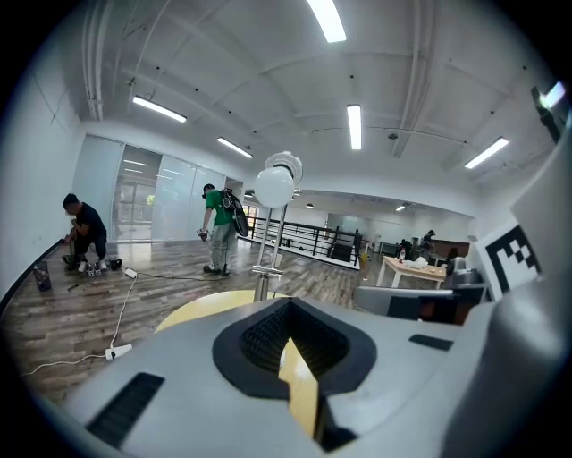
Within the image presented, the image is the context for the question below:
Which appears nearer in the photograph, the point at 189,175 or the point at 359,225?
the point at 189,175

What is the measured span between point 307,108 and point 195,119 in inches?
130.27

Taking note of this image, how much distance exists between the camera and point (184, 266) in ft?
6.808

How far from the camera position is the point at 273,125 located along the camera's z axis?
3.464 meters

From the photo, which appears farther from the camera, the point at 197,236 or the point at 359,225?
the point at 359,225

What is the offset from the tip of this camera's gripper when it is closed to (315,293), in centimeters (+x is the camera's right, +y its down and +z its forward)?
(43.1, 98.2, 192.5)

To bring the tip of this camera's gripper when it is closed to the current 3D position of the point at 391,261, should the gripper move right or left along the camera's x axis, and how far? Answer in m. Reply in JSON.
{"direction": "right", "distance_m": 1.475}

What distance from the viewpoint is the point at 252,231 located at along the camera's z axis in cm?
547.4

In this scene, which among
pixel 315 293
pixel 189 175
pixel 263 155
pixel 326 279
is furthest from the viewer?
pixel 263 155

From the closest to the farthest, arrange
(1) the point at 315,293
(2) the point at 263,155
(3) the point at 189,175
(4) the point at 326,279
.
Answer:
(1) the point at 315,293
(4) the point at 326,279
(3) the point at 189,175
(2) the point at 263,155

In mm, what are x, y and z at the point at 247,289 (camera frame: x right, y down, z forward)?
(-604, 887, 1865)

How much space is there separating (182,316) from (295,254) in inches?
160.79

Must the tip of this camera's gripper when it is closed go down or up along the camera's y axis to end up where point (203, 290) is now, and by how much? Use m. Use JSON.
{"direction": "down", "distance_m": 0.768}

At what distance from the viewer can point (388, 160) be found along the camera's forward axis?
310.7cm

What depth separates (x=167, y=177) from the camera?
9.782 feet

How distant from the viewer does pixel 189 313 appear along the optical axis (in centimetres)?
36.7

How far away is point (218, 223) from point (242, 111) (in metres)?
3.304

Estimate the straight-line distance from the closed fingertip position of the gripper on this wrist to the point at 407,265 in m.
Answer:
2.000

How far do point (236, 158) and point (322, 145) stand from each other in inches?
129.60

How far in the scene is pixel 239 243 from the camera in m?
4.572

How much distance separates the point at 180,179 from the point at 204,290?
3608 mm

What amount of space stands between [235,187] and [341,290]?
540.5 centimetres

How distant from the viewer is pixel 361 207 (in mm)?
5525

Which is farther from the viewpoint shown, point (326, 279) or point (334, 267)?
point (334, 267)

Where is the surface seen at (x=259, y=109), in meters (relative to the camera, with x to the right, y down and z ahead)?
(-0.746, -3.189, 2.836)

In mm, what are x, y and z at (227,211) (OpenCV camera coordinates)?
(-971, -294, 2054)

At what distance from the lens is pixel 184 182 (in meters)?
3.442
